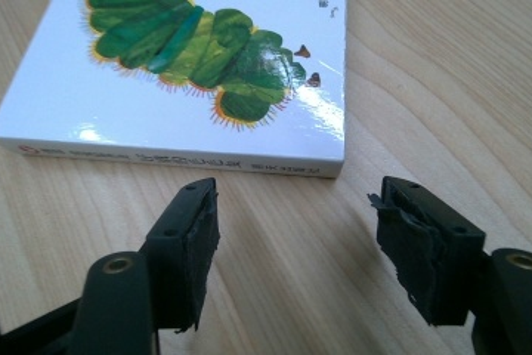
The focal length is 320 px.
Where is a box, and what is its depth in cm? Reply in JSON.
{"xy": [151, 77], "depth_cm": 12.5}
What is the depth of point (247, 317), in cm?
10.6
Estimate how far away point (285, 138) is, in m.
0.114
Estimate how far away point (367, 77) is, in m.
0.140
